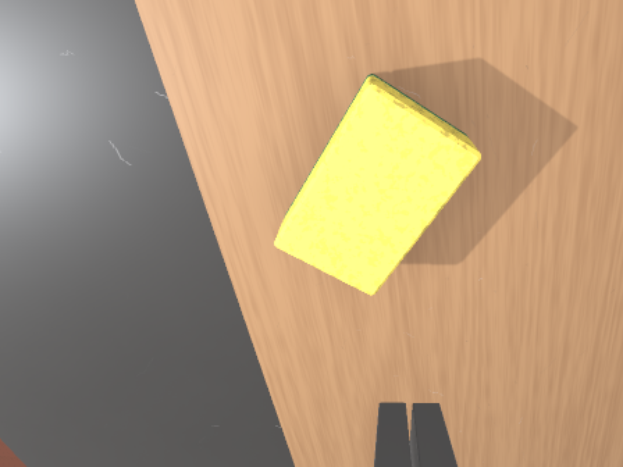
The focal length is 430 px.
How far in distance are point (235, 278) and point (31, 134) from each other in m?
0.142

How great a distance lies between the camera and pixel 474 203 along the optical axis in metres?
0.247

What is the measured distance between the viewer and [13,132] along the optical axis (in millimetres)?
263

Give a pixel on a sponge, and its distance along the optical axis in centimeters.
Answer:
(376,186), 21.2 centimeters

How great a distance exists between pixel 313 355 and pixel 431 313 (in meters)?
0.093

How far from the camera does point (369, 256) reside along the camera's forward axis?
23.1 cm

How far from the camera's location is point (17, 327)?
33.7cm

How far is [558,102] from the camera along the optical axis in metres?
0.214

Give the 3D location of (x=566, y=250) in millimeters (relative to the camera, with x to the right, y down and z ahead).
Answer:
(160, 11, 254)

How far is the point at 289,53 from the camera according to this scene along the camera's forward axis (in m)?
0.221

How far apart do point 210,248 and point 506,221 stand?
0.613ft

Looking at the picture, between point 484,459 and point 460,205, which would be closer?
point 460,205

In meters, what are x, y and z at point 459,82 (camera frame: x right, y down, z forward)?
(0.077, -0.079, 0.216)

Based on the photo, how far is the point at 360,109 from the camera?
0.638ft

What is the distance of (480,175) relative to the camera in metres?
0.238

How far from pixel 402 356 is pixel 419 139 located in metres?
0.176
